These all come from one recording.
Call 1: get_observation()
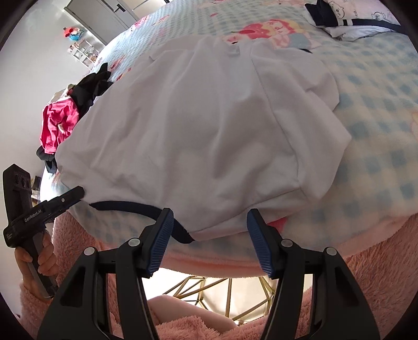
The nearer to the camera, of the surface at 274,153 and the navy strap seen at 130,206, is the surface at 274,153.
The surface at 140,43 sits 19.9 inches from the camera.
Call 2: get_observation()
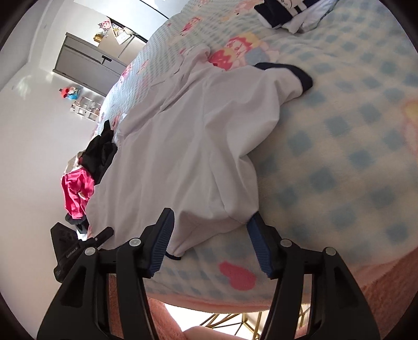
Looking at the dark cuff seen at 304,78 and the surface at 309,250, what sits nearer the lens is the surface at 309,250.
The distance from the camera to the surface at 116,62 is 76.6 inches.
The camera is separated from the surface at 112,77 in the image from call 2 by 86.2 inches.
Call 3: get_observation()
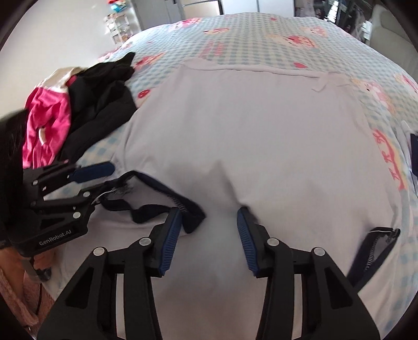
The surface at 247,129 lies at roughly 7.1 inches from the camera.
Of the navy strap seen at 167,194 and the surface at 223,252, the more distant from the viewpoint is the navy strap seen at 167,194.
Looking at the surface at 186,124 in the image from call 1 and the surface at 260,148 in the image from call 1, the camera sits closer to the surface at 260,148 in the image from call 1.
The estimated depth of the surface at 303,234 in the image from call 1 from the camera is 4.0 inches.
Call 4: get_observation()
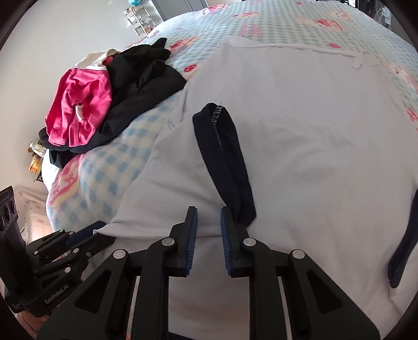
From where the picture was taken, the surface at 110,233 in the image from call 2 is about 9.3 inches away.
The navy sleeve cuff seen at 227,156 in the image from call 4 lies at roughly 4.9 inches from the camera.
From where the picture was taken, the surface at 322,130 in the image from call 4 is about 4.8 inches away.
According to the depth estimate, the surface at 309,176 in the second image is 3.5 inches from the camera.
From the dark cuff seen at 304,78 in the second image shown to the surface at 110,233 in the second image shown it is 13.6 inches.
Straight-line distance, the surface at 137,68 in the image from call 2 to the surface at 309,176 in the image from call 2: 43.9 inches.
